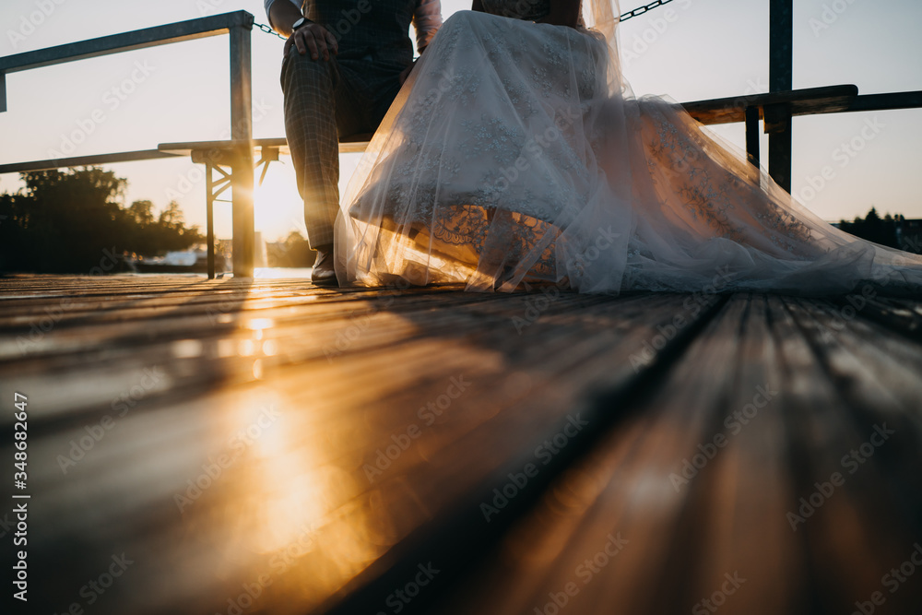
Q: How long does the railing post at pixel x=243, y=150 measure from end to end (centimeters)?
A: 111 cm
Q: How long does the wooden bench at pixel x=700, y=112 measure from end to end (centimeters)?
A: 195 cm
Q: Is the width of the railing post at pixel x=243, y=150 above 10 cm? Return a boolean.
A: false
Q: Identify the one closer to the camera: the wooden bench at pixel x=700, y=112 or the railing post at pixel x=243, y=150.
A: the wooden bench
